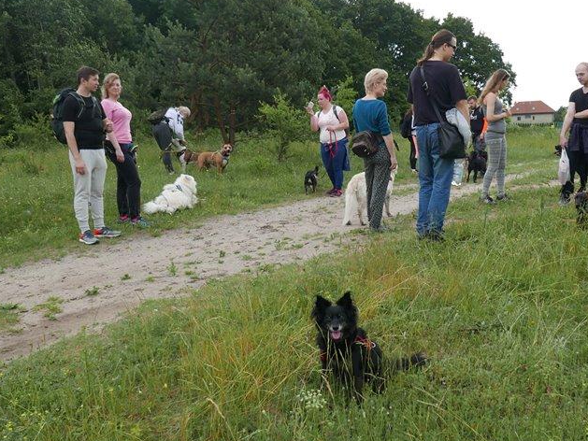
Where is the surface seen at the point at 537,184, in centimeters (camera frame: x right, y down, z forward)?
(461, -68, 868)

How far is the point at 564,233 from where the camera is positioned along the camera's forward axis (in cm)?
448

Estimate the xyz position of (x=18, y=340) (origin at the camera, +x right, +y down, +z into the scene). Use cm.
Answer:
(-205, 90, 392)

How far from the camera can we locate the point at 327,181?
11.2 metres

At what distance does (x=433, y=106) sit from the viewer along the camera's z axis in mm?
4622

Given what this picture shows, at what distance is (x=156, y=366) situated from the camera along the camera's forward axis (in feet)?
10.1

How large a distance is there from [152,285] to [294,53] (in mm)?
12663

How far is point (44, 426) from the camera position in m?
2.56

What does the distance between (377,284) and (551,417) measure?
5.50 feet

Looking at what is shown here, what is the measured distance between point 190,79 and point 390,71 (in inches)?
1505

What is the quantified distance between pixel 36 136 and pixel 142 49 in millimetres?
6270

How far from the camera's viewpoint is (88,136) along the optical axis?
21.4 ft

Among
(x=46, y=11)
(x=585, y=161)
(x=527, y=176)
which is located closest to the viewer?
(x=585, y=161)

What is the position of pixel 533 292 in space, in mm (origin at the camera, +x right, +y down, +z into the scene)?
(1837, 557, 3528)

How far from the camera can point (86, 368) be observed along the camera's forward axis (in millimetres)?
3000

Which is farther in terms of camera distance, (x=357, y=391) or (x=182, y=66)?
(x=182, y=66)

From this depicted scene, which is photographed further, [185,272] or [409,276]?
[185,272]

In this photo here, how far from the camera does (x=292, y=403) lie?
2.66 m

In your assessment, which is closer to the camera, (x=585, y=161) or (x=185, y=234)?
(x=585, y=161)

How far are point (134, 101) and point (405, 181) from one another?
29.4ft

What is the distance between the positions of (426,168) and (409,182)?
610cm

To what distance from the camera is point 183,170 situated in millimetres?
12188

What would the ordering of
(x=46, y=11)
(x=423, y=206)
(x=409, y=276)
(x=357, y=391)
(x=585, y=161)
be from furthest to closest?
(x=46, y=11)
(x=585, y=161)
(x=423, y=206)
(x=409, y=276)
(x=357, y=391)
